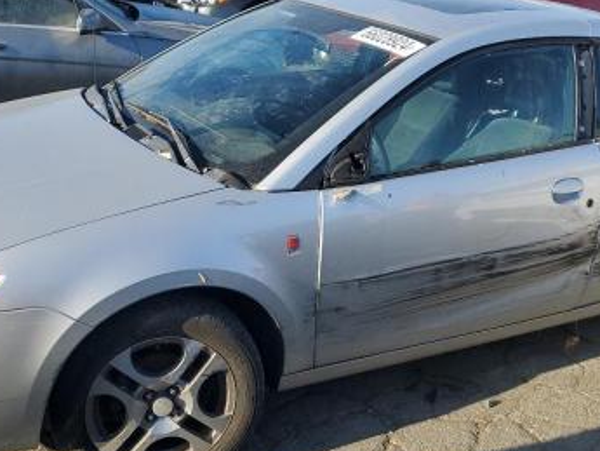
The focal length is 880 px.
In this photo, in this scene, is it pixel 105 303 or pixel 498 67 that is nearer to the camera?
pixel 105 303

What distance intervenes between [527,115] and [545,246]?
52cm

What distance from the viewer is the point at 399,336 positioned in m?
3.22

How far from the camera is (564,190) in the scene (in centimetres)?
338

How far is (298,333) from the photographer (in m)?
2.97

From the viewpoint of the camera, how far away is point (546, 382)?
3.67 meters

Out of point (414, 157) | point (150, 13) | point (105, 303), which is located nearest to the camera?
point (105, 303)

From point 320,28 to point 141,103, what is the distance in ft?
2.60

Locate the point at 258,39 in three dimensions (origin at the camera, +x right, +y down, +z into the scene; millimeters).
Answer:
(-179, -797, 3730)

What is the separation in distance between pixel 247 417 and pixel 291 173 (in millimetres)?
816

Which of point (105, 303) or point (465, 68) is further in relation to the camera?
point (465, 68)

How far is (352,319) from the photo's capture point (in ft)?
10.1

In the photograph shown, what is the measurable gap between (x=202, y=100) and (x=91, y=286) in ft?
3.66

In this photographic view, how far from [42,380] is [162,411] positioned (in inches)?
16.3

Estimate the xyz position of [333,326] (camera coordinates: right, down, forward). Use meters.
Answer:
(0.11, 0.35, 3.04)

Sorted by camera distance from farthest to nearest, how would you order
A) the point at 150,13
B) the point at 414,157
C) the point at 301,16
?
1. the point at 150,13
2. the point at 301,16
3. the point at 414,157

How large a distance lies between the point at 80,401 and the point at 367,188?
45.4 inches

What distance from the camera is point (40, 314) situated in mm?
2534

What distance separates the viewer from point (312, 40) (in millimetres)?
3520

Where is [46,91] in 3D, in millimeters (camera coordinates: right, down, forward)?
(-1605, -848, 5536)

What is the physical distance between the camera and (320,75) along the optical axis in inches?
129

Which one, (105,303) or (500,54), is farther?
(500,54)

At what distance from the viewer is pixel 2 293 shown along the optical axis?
2507 millimetres
